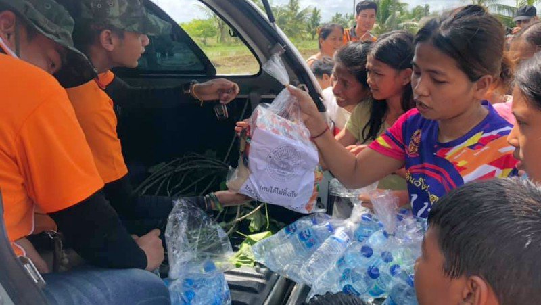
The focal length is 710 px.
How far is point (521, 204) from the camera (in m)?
1.352
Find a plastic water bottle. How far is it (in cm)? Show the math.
Location: (285, 235)
Endpoints: (253, 254), (325, 214)
Size in the image = √((325 − 253)² + (254 − 214)²) = 82 px
Physical size ≈ 24.9 cm
Depth = focal length × physical size / size in the image = 710 × 24.9 / 82 = 215.6 cm
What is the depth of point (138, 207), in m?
2.182
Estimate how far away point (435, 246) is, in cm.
141.4
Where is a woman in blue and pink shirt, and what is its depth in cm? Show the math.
Location: (436, 117)
Endpoints: (355, 188), (503, 32)
Size in the image = √((503 − 355)² + (188 − 32)²) = 215 px
Physical size ≈ 55.8 cm
Depth = focal length × physical size / size in the image = 710 × 55.8 / 215 = 184.3 cm
